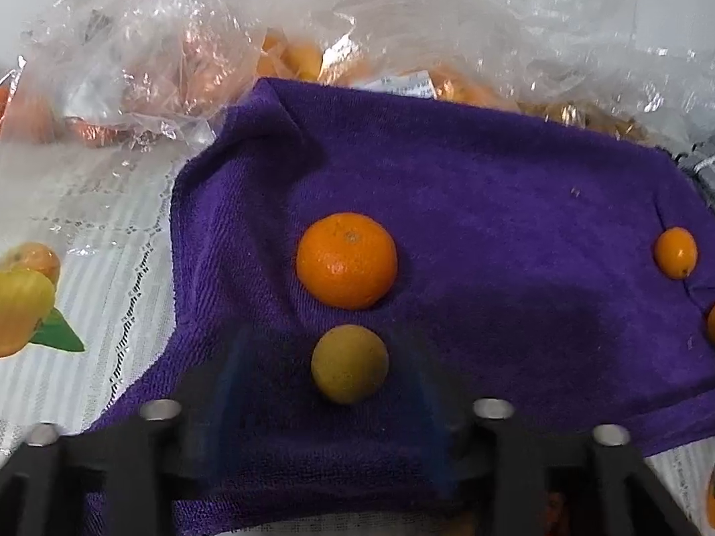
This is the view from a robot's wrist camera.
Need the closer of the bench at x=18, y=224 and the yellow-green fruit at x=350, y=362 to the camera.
the yellow-green fruit
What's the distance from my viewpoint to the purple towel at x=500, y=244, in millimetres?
204mm
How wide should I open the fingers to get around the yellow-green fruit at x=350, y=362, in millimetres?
26mm
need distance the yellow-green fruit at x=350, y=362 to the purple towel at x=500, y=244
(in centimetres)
12.0cm
